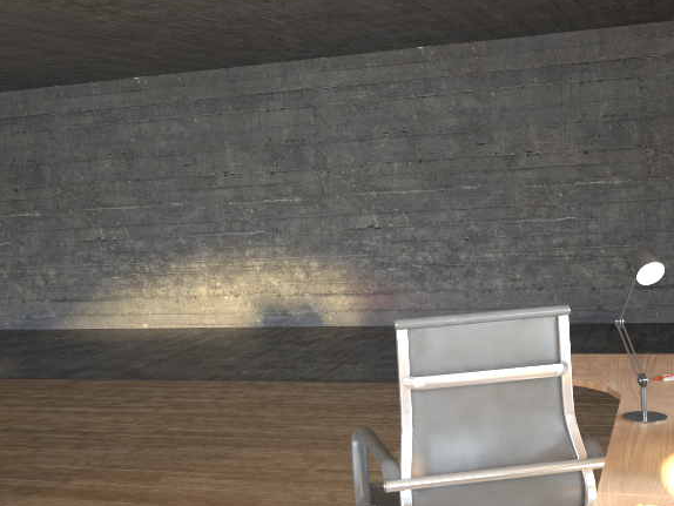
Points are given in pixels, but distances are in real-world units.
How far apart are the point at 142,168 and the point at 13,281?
6.66 feet

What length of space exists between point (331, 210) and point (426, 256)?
1026 millimetres

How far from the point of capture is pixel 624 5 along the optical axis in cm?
780

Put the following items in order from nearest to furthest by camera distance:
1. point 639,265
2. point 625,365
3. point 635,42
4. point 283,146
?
point 639,265 → point 625,365 → point 635,42 → point 283,146

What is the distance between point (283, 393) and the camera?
6673mm

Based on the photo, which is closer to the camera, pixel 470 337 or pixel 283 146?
pixel 470 337

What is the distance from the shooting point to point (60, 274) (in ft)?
36.2

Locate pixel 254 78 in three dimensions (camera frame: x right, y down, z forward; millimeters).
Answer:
(-818, -1728, 10141)

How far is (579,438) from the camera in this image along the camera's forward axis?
2.60 meters

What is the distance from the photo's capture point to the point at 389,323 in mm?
9934

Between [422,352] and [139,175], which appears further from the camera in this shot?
[139,175]

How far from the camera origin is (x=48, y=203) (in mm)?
11006

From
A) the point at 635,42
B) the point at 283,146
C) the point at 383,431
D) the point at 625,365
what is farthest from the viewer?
the point at 283,146

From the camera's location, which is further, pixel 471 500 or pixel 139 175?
pixel 139 175

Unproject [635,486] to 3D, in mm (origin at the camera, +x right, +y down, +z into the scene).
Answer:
(570, 445, 2027)

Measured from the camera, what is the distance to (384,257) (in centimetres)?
989

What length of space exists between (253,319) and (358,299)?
1.13 meters

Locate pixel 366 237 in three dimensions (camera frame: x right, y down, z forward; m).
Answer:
(0.28, -0.15, 9.92)

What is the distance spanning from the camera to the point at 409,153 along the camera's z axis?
9.72 meters

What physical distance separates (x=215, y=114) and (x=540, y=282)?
3575 mm

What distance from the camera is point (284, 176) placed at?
399 inches

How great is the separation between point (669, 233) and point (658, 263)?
692 cm

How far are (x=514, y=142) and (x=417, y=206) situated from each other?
1076mm
